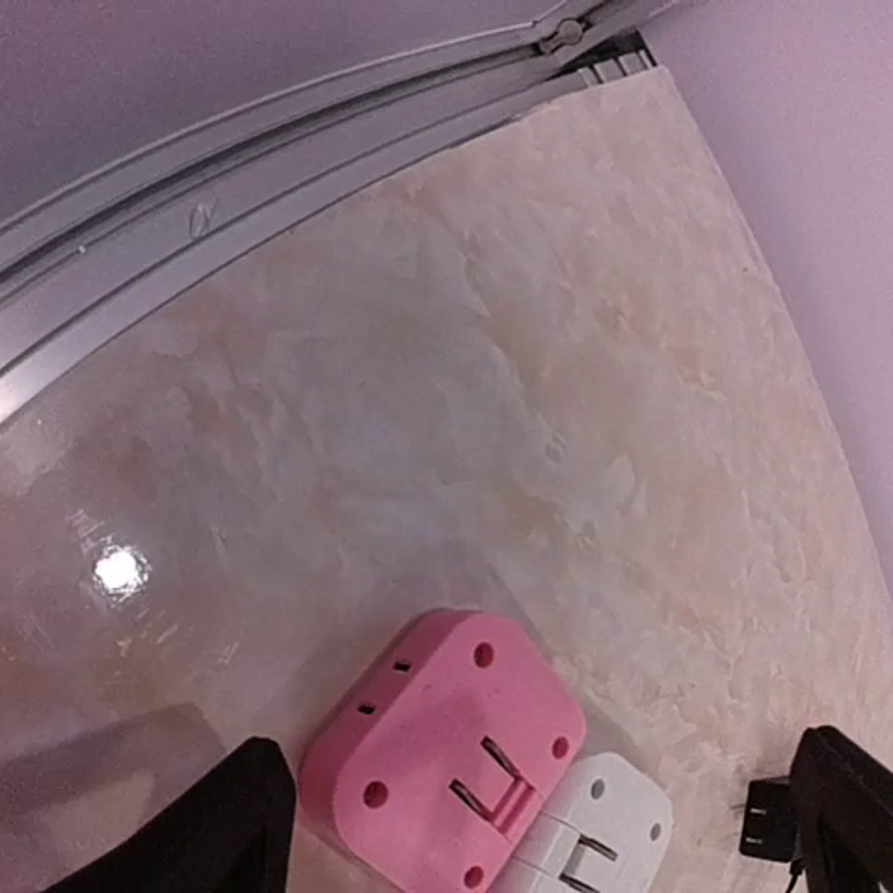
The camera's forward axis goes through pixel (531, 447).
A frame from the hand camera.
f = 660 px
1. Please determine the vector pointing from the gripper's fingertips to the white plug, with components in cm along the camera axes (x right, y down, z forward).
(1.7, 5.6, 6.4)
